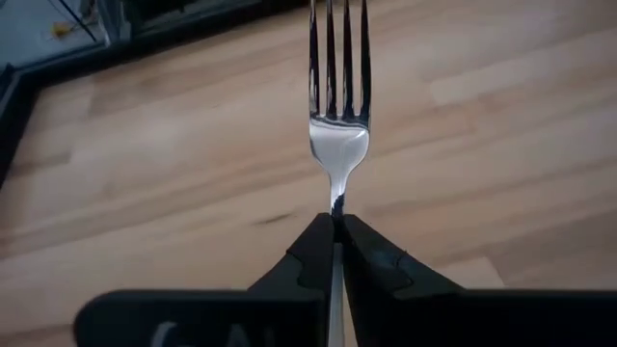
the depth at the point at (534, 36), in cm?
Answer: 20.9cm
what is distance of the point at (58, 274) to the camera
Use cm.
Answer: 16.2cm
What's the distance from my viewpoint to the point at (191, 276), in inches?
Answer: 5.9in
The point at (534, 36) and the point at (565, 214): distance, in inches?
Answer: 5.5in
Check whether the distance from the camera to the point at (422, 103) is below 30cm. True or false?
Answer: true
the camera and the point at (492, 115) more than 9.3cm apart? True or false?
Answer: true
